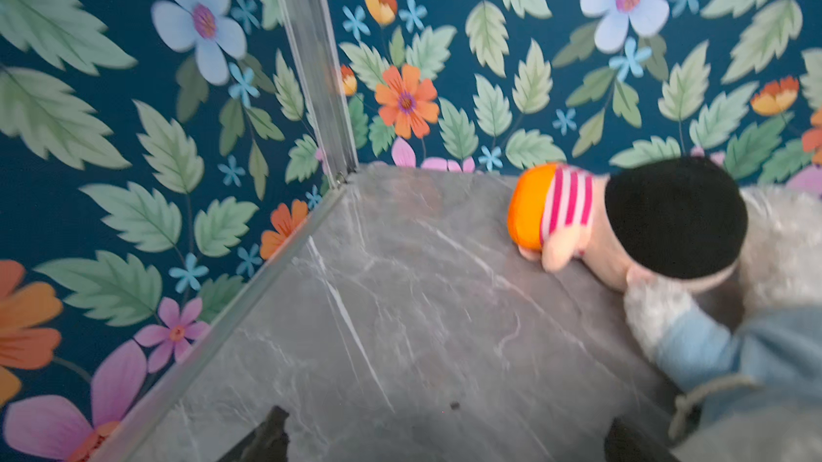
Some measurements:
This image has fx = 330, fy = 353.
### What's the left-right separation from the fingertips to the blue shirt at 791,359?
Maybe 14.7 cm right.

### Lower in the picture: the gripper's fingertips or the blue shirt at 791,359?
The gripper's fingertips are lower in the picture.

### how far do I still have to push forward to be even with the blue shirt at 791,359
4.4 cm in the pointing direction.

